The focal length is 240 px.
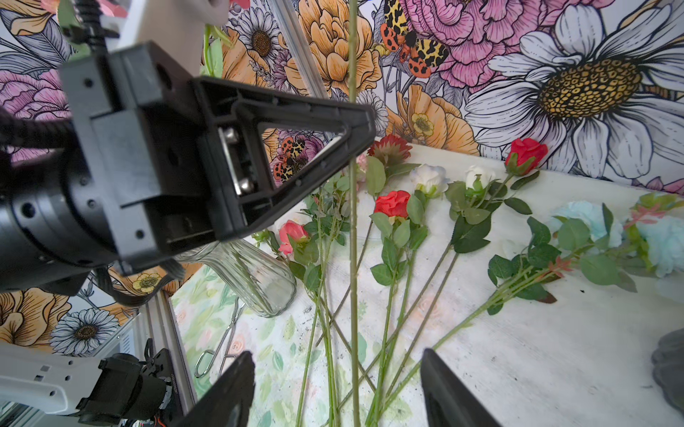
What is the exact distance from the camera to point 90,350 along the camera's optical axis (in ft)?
2.078

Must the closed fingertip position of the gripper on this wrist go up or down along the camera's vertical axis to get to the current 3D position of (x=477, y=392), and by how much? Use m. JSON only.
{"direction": "down", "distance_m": 0.144}

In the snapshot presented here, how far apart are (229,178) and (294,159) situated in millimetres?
724

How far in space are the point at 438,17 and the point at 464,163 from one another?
258mm

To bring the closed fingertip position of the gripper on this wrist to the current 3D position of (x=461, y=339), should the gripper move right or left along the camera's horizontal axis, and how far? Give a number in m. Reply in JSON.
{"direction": "right", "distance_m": 0.176}

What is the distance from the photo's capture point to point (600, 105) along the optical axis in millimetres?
347

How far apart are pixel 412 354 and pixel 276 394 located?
0.731 feet

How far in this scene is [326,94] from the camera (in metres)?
0.777

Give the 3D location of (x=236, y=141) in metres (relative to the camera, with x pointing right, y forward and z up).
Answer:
(-0.045, 0.108, 0.035)

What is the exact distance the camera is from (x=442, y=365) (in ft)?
0.269

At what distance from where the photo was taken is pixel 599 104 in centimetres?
34.8

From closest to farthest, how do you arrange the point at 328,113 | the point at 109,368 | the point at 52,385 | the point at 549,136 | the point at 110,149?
the point at 110,149 → the point at 328,113 → the point at 52,385 → the point at 109,368 → the point at 549,136

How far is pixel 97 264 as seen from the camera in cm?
11.8

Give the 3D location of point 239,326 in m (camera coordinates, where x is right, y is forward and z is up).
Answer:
(-0.195, 0.487, -0.197)

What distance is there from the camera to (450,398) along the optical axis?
0.069m

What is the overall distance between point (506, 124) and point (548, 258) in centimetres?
26.0

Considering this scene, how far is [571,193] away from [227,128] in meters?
0.530

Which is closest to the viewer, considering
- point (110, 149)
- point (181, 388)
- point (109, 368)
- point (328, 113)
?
point (110, 149)

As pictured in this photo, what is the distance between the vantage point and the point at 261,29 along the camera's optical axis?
62.5cm

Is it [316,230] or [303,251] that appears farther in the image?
[316,230]

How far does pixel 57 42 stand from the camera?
43.8cm

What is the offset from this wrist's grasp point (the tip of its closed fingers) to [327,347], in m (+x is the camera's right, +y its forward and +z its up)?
(-0.014, 0.290, -0.136)

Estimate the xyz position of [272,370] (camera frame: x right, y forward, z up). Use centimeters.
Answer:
(-10.7, 40.7, -23.5)

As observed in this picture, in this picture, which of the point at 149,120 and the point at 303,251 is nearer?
the point at 149,120

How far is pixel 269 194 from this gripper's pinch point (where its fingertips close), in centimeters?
7.3

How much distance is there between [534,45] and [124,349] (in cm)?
99.2

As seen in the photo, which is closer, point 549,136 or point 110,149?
point 110,149
